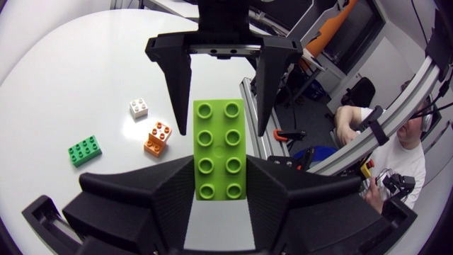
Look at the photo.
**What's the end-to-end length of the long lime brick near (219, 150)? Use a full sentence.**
The actual length of the long lime brick near (219, 150) is close to 6.5 cm.

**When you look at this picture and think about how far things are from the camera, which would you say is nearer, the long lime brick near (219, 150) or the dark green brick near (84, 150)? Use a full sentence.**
Between the long lime brick near (219, 150) and the dark green brick near (84, 150), the lens is nearest to the long lime brick.

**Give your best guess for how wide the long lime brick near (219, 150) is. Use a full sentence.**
To fit around the long lime brick near (219, 150), the fingers should spread 3.1 cm.

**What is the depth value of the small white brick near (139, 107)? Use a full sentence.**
The camera is separated from the small white brick near (139, 107) by 30.0 cm.

